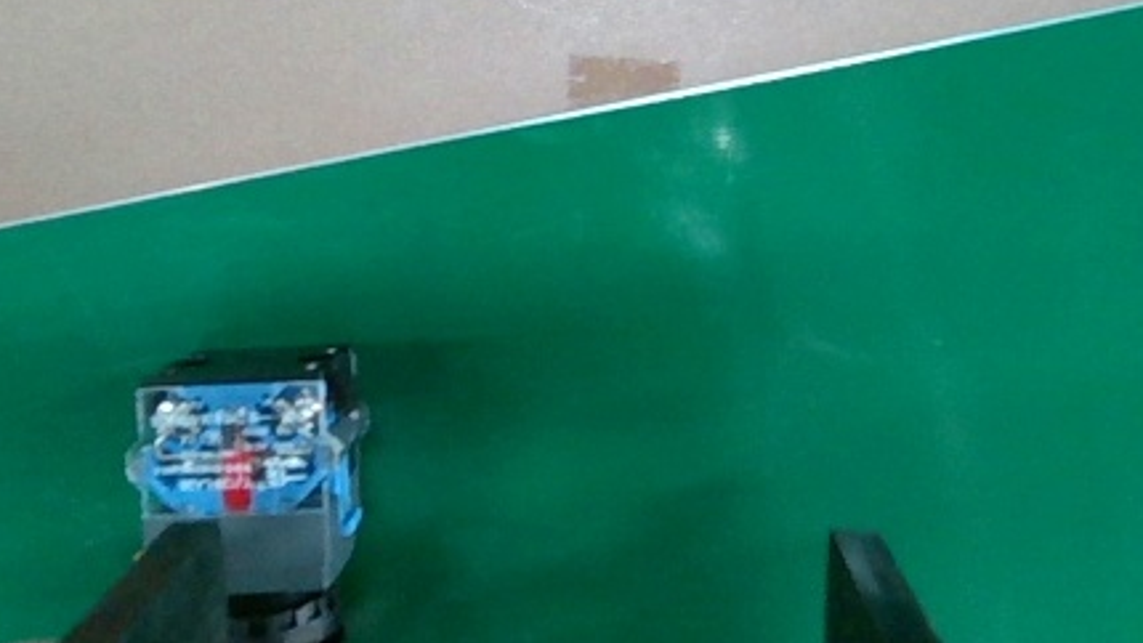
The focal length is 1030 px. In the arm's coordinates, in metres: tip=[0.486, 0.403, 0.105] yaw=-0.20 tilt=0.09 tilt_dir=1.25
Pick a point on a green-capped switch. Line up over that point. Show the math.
Green-capped switch: pixel (248, 514)
Going straight down, the gripper lands at: (544, 475)
Error right in the image ≈ -0.050 m
Error up in the image ≈ 0.003 m
Image right, in the arm's axes = (cos(yaw), sin(yaw)) = (cos(-0.20), sin(-0.20)) = (0.980, -0.199)
Image up, in the arm's axes = (-sin(yaw), cos(yaw)) = (0.199, 0.980)
Move = error right × image right + error up × image up = -0.050 × (0.980, -0.199) + 0.003 × (0.199, 0.980) = (-0.048, 0.013) m
New position = tip + move = (0.486, 0.403) + (-0.048, 0.013) = (0.438, 0.416) m
Length of the move = √((-0.048)² + 0.013²) = 0.050 m
Lined up to begin with (within 0.02 m)? 0.050 ≥ 0.02, so no
